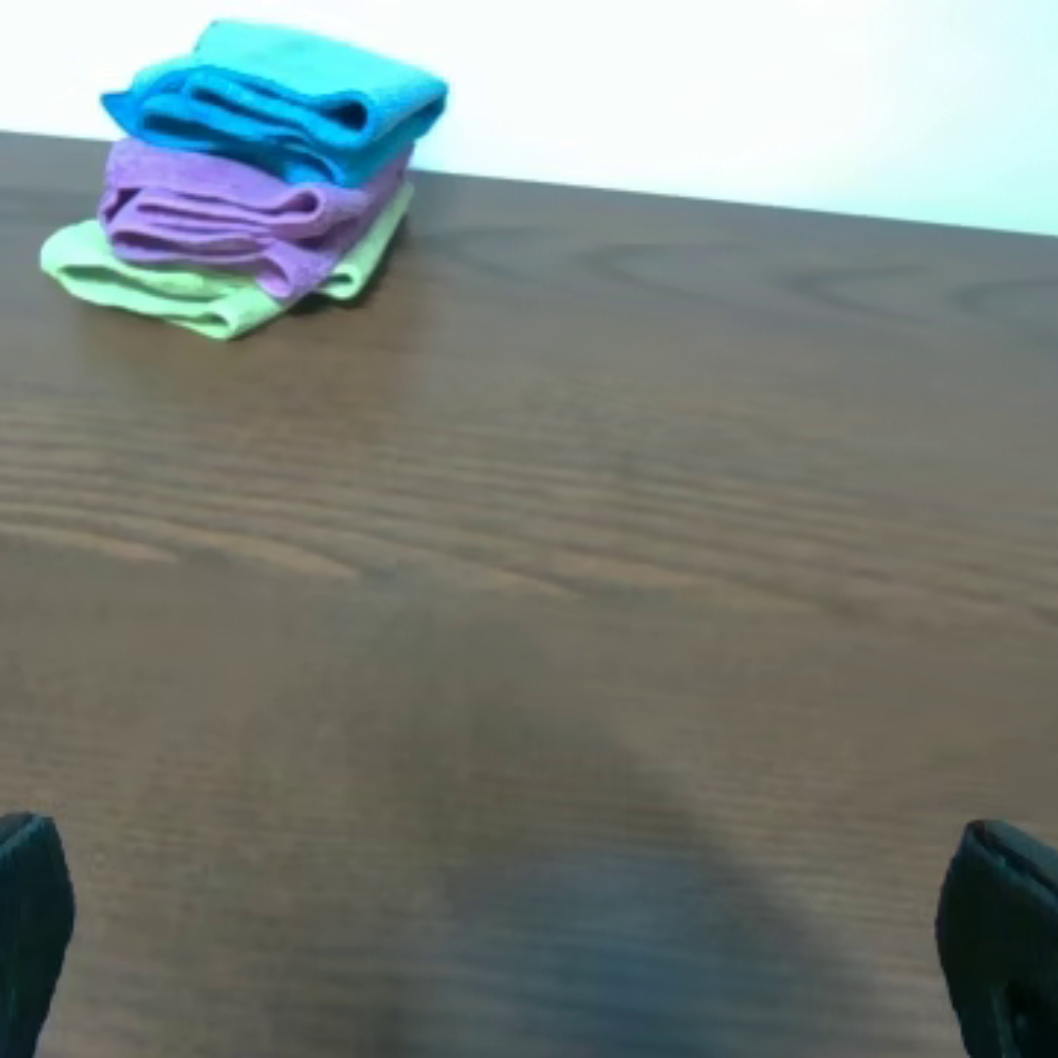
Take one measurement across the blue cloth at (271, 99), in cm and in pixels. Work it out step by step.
Actual size ≈ 12.1 cm
Opposite edges: (151, 67), (415, 138)
Size in pixels = √((415 - 151)² + (138 - 67)²) = 273 px
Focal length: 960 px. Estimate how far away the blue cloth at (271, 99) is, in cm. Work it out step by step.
Depth = focal length · actual size / size in pixels = 960 · 12.1 / 273 = 42.5 cm
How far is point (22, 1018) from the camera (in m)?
0.088
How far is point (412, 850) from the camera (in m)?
0.252
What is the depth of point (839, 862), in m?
0.261
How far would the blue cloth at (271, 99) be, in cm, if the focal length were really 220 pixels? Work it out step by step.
Depth = focal length · actual size / size in pixels = 220 · 12.1 / 273 = 9.8 cm
